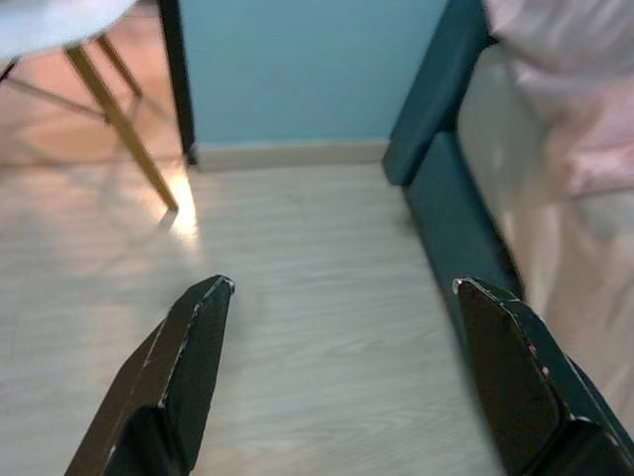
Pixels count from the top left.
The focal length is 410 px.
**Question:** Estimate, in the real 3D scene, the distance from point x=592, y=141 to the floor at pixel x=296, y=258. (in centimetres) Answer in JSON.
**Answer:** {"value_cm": 57.8}

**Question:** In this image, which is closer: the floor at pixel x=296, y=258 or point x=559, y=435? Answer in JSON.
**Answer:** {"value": "point x=559, y=435"}

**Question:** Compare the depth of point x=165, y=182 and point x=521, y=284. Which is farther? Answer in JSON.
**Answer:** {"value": "point x=165, y=182"}

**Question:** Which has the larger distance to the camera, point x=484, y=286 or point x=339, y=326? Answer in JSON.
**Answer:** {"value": "point x=339, y=326"}

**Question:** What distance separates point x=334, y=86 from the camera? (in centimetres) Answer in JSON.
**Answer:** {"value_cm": 83.3}

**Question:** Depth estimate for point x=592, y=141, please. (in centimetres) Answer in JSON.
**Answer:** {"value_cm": 41.0}

